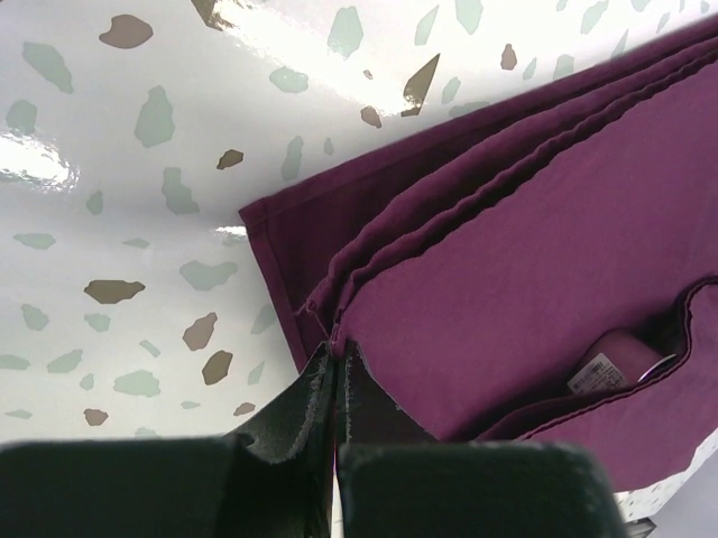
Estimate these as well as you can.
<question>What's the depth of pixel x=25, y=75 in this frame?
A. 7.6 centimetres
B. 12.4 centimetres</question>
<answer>B.</answer>
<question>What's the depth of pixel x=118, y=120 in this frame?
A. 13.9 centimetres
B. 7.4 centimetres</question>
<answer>A.</answer>
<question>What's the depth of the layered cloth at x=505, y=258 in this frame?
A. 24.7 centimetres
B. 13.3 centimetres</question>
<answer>A.</answer>
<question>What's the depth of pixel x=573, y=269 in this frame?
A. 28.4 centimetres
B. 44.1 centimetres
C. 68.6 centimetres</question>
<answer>A.</answer>
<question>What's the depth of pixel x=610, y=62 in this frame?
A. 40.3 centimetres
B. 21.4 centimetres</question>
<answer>B.</answer>
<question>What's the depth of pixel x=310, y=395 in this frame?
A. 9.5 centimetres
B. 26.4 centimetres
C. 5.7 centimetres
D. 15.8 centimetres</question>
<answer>A.</answer>
